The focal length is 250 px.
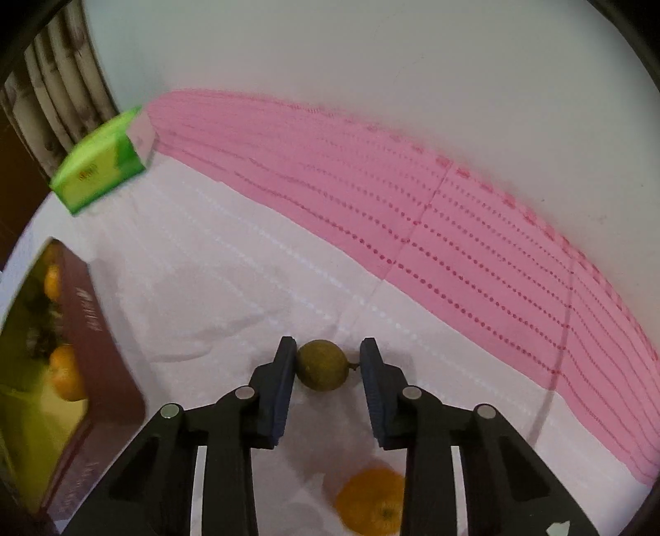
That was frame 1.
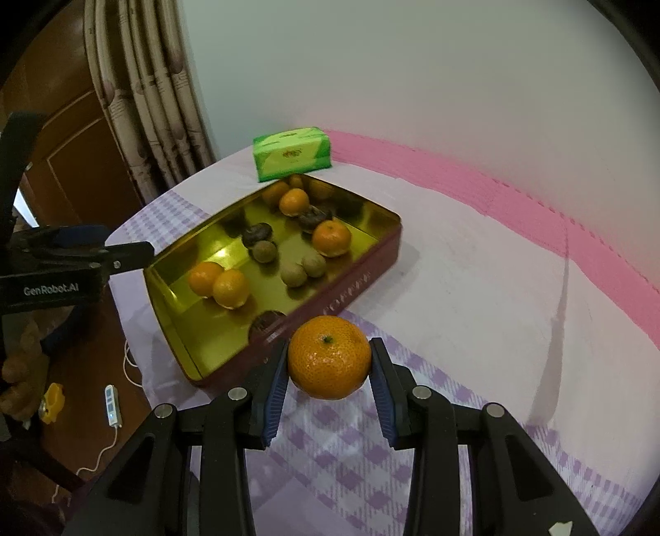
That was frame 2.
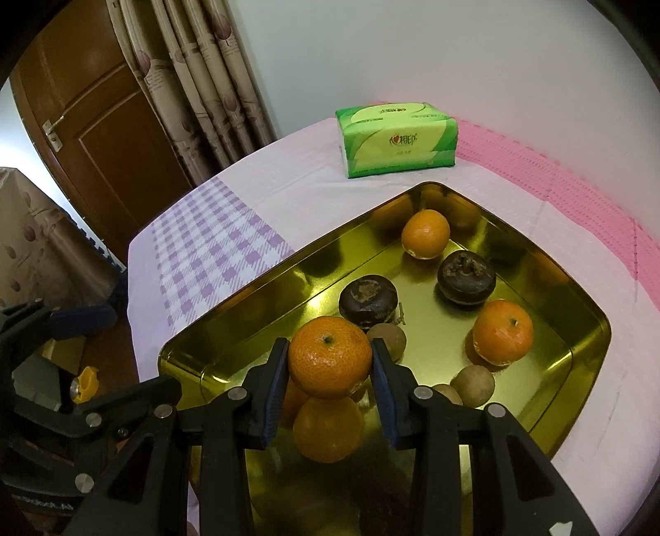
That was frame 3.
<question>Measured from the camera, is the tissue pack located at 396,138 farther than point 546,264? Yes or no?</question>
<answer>yes</answer>
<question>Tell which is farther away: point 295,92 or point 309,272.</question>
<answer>Farther: point 295,92</answer>
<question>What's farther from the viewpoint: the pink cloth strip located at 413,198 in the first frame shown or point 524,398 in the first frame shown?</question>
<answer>The pink cloth strip located at 413,198 in the first frame shown.</answer>
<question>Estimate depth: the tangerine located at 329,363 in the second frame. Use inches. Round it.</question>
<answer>About 4 inches.</answer>
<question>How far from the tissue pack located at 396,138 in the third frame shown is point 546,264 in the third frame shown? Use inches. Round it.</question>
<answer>I get 8 inches.</answer>
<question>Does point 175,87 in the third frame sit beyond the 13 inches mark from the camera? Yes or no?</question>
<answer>yes</answer>
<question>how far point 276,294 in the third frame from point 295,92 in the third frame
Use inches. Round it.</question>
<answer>roughly 32 inches</answer>
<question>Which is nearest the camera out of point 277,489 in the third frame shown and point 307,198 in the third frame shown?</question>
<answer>Point 277,489 in the third frame shown is the nearer one.</answer>
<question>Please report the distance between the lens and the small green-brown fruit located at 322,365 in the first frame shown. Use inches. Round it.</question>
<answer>Roughly 4 inches.</answer>
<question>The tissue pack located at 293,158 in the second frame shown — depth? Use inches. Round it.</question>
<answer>Its depth is about 16 inches.</answer>
